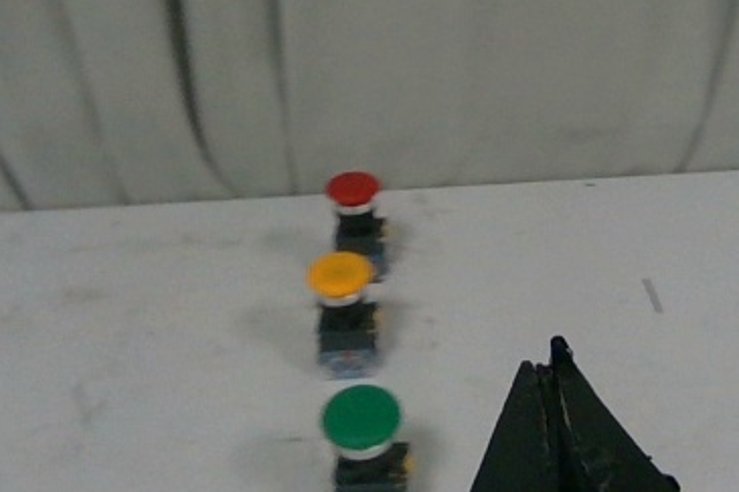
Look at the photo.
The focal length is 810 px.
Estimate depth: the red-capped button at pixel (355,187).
55.2 centimeters
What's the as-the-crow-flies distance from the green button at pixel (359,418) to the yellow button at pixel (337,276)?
11.3 centimeters
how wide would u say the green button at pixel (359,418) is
3.6 centimeters
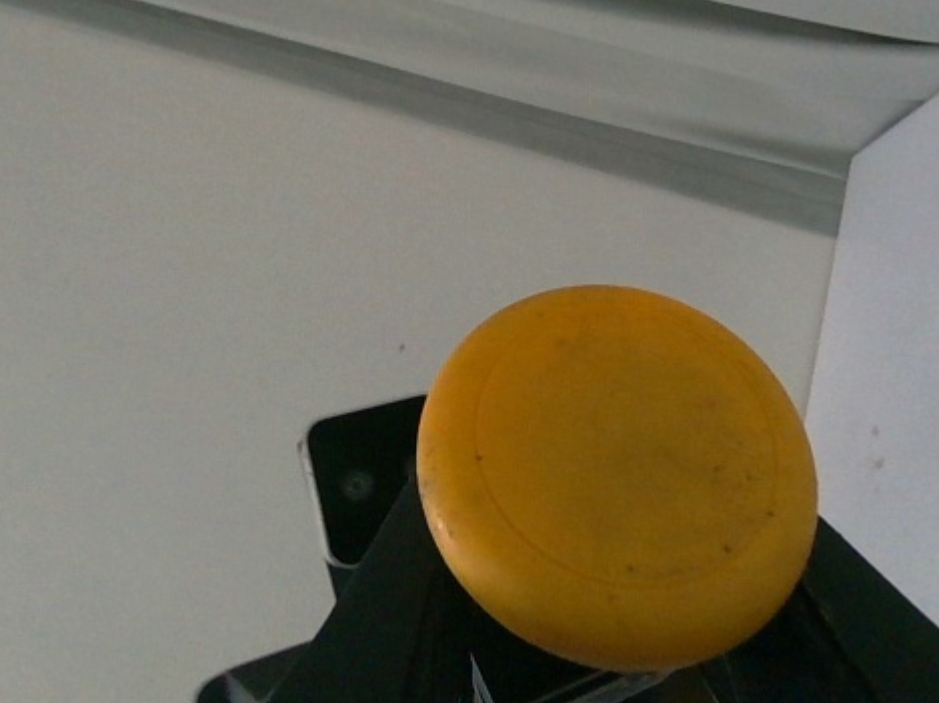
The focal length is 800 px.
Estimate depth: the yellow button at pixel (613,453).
7.0 centimeters
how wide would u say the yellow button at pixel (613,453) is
3.6 centimeters
